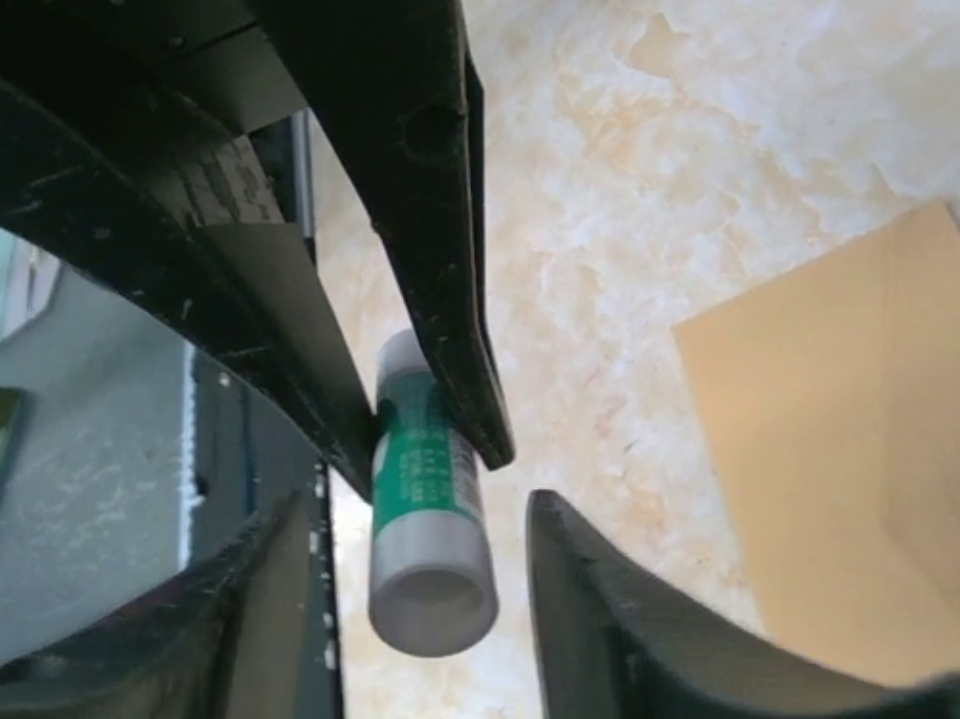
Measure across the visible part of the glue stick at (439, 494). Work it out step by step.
Physical size ≈ 1.7 cm
Edge pixels: (373, 494), (479, 494)
Apparent size = 479 − 373 = 106 px
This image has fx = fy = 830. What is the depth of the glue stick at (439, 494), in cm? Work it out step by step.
Distance = focal length × physical size / apparent size = 830 × 1.7 / 106 = 13.3 cm
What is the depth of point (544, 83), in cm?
45.2
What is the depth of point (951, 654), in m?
0.257
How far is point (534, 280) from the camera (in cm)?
41.4
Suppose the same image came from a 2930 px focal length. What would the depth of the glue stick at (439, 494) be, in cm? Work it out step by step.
Distance = focal length × physical size / apparent size = 2930 × 1.7 / 106 = 47.0 cm
